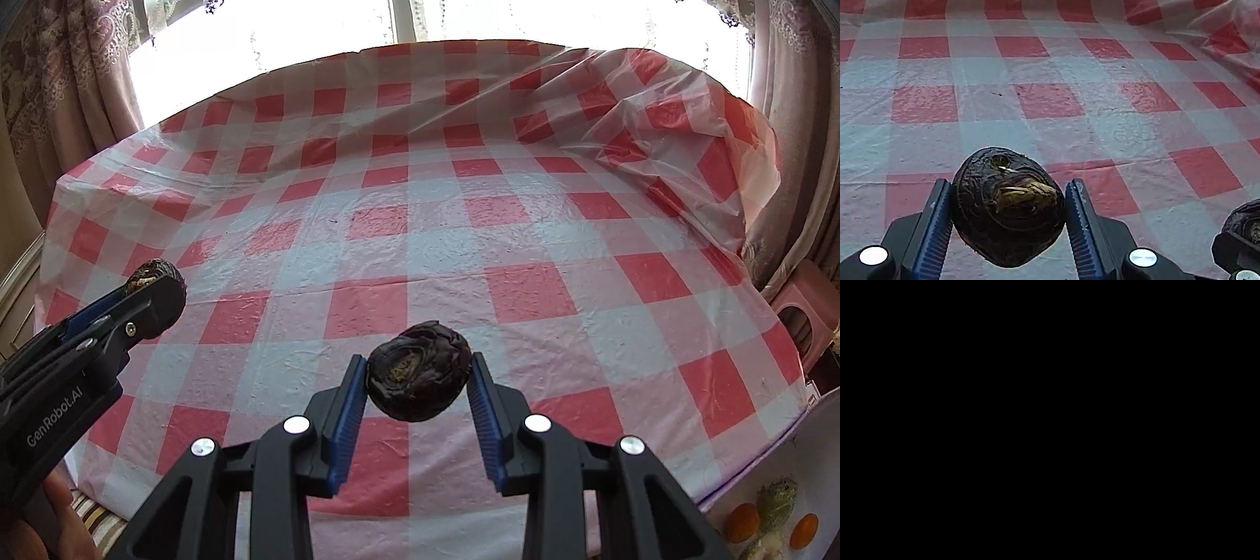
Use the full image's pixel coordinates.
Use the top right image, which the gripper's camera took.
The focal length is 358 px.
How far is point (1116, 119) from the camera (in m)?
0.319
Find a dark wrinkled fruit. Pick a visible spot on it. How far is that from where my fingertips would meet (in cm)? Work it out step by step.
Where the fingertips would meet: at (1010, 195), depth ~ 13.1 cm
Dark wrinkled fruit: at (1006, 213), depth ~ 10.4 cm
Ahead = object depth - fingertip depth = 10.4 - 13.1 = -2.7 cm
Right of the fingertips ~ -0.1 cm
Down from the fingertips ~ -0.1 cm
Distance = sqrt(ahead**2 + right**2 + down**2) = sqrt((-2.7)**2 + (-0.1)**2 + (-0.1)**2) = 2.7 cm
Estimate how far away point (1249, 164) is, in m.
0.281
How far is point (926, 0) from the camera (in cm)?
46.9
